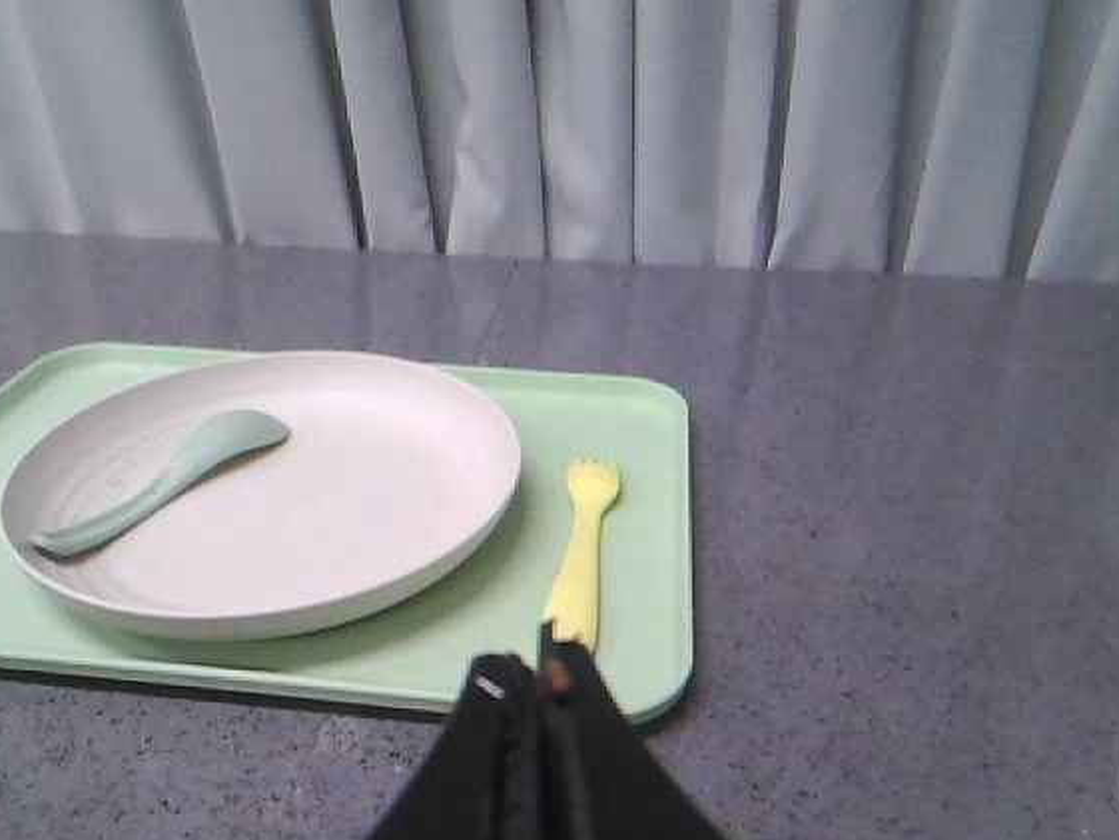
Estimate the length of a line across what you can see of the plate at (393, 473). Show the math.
Real size ≈ 21.4 cm
Edges: (1, 531), (519, 462)
Size in pixels = √((519 − 1)² + (531 − 462)²) = 523 px
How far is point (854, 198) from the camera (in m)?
0.720
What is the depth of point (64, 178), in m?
0.807
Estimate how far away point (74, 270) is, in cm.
74.8
